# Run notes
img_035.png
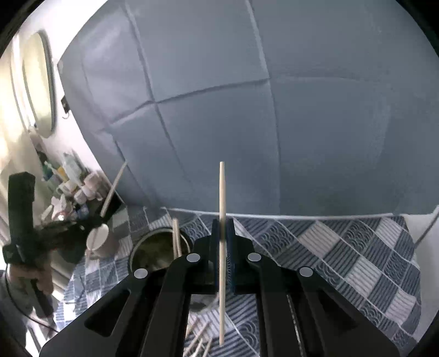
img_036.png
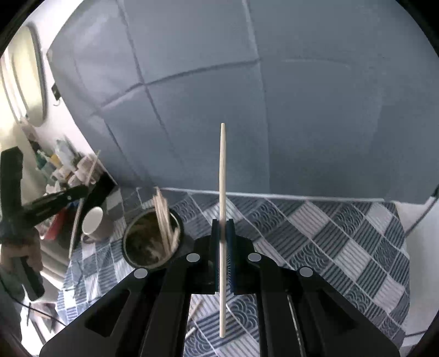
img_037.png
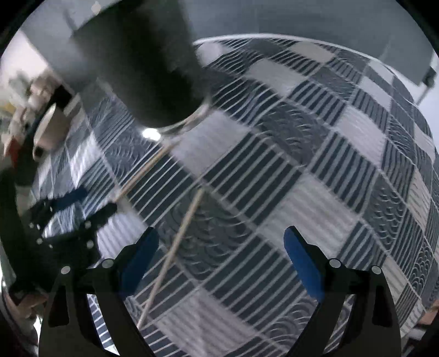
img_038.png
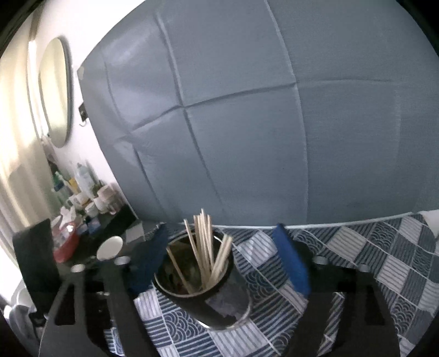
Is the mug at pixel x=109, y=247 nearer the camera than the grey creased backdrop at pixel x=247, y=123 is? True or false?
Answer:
false
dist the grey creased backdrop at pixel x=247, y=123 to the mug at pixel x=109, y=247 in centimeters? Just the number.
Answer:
48.5
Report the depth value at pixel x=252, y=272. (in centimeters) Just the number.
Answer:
30.8
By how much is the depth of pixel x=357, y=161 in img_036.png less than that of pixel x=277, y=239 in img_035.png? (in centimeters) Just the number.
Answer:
10.1
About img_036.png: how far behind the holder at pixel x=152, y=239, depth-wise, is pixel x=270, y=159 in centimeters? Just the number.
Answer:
5.5
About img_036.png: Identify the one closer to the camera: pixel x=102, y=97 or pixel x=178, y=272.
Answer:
pixel x=178, y=272
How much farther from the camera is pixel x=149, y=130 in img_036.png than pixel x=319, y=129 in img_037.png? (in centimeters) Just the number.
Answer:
17.9
